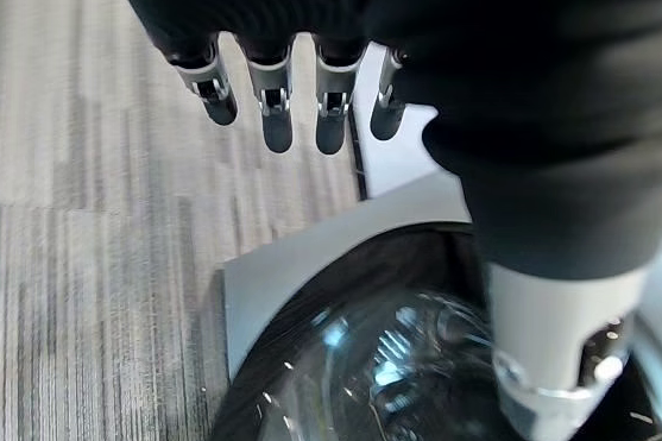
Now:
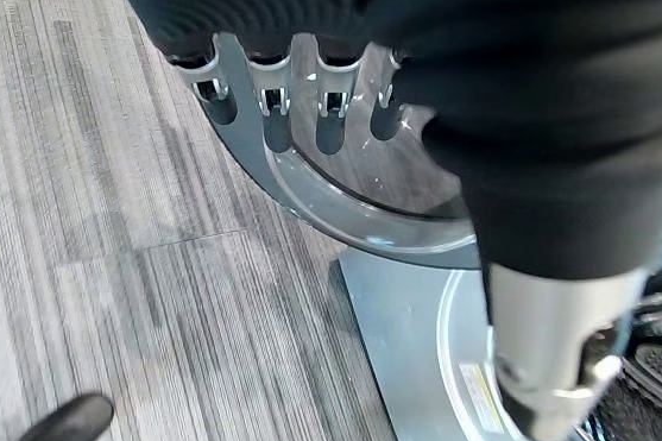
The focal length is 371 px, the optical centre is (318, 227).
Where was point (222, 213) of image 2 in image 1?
[111, 193]
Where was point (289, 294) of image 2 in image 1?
[161, 291]
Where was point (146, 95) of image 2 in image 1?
[61, 56]
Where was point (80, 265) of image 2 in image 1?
out of view
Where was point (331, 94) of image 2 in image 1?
on the gripper
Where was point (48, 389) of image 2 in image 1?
out of view
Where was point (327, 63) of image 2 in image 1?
on the gripper
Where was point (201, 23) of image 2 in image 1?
on the gripper
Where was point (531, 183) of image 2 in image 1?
on the gripper
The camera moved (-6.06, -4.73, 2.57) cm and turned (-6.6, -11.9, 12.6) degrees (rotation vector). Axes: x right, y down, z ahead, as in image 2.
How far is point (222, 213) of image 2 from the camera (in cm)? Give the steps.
Same point in image 1: (111, 193)
Lens distortion: small
With the camera's turn undone = (111, 193) rotated by (6.6, 11.9, -12.6) degrees = (194, 189)
Parallax in x = 194 - 222 = -28 px
Pixels from centre = 194 - 318 = -124 px
Depth = (focal length * move right - pixels from centre * move ahead) / parallax = (371 * (-6.06) - (-124) * 2.57) / (-28) = (-2248.26 - (-318.68)) / (-28) = -1929.58 / (-28) = 68.9 cm
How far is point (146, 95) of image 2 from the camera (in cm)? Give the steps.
Same point in image 1: (61, 56)
Lens distortion: small
With the camera's turn undone = (61, 56) rotated by (6.6, 11.9, -12.6) degrees = (121, 75)
Parallax in x = 121 - 146 = -25 px
Pixels from centre = 121 - 318 = -197 px
Depth = (focal length * move right - pixels from centre * move ahead) / parallax = (371 * (-6.06) - (-197) * 2.57) / (-25) = (-2248.26 - (-506.29)) / (-25) = -1741.97 / (-25) = 69.7 cm
